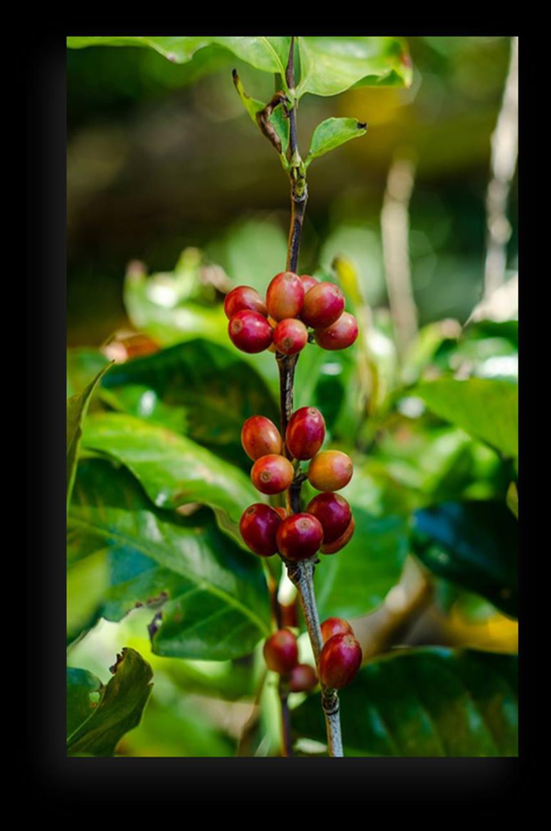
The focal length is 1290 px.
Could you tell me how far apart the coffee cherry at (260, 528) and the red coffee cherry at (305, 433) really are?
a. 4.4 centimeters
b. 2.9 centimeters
b.

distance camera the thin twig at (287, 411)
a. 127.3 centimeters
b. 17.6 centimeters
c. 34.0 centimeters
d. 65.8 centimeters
c.

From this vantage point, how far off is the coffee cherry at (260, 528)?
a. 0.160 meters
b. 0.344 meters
b.

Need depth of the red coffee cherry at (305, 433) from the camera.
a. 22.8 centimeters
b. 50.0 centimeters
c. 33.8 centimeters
c.

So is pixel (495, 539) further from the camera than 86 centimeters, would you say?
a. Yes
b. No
b.

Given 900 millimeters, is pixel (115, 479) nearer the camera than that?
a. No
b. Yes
b.

